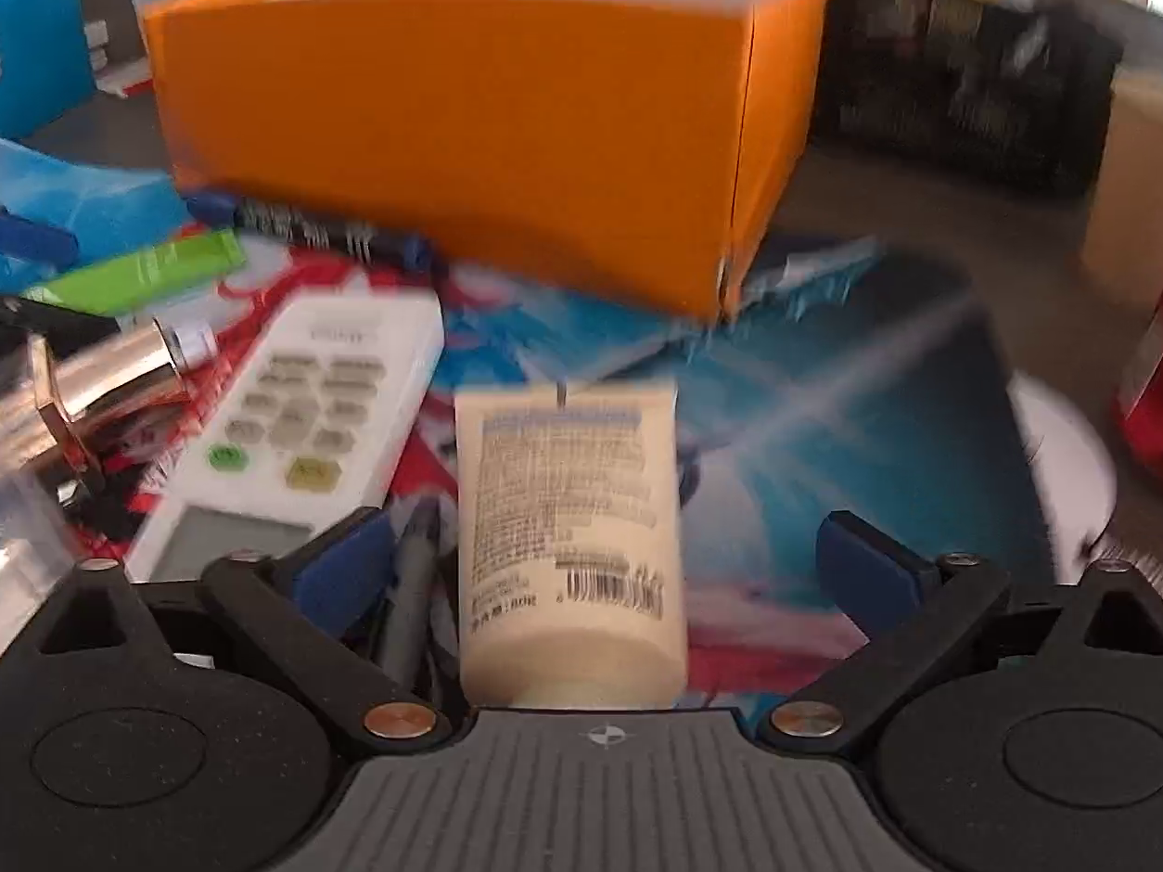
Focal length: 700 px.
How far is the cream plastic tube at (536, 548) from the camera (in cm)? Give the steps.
Physical size ≈ 4.5 cm
Edge pixels: (458, 550), (681, 545)
Size in pixels = √((681 - 458)² + (550 - 545)²) = 223 px
Depth = focal length · physical size / size in pixels = 700 · 4.5 / 223 = 14.1 cm
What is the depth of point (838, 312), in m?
0.242
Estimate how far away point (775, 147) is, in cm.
25.6
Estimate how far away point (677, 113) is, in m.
0.189
